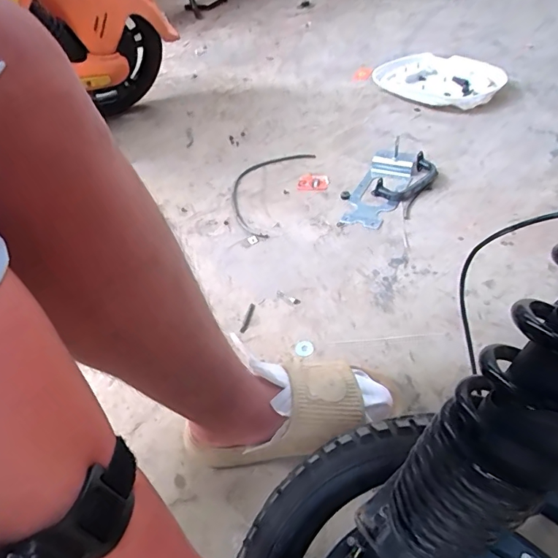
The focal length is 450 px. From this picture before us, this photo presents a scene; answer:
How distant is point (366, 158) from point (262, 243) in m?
0.359

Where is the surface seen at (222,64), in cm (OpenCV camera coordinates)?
(-20.0, -75.8, 158.7)

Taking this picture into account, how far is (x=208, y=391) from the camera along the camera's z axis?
17.53 inches

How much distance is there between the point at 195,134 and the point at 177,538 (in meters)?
1.180

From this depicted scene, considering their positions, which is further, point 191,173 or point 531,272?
point 191,173

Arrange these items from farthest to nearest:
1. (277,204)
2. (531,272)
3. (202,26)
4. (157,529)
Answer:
(202,26) > (277,204) > (531,272) > (157,529)

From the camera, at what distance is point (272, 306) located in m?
0.765

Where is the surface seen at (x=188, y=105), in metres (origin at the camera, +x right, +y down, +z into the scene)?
(-0.289, -0.552, 1.428)

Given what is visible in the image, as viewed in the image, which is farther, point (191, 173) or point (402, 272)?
point (191, 173)

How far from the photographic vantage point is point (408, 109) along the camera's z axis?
48.32 inches

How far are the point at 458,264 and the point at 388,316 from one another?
0.518 ft

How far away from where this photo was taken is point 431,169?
3.220ft

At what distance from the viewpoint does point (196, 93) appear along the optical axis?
145.6 centimetres

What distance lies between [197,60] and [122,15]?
510 mm

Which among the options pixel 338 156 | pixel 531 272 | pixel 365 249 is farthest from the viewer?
pixel 338 156

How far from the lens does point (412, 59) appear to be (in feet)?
4.469

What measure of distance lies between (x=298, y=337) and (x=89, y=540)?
0.496 metres

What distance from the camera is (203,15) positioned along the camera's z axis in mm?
2084

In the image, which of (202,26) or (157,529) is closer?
(157,529)

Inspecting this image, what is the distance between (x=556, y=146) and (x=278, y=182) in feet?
2.202

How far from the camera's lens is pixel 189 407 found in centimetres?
45.7

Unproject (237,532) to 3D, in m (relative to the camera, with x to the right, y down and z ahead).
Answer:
(-0.047, 0.286, 0.508)

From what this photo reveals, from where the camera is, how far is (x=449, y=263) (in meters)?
0.784
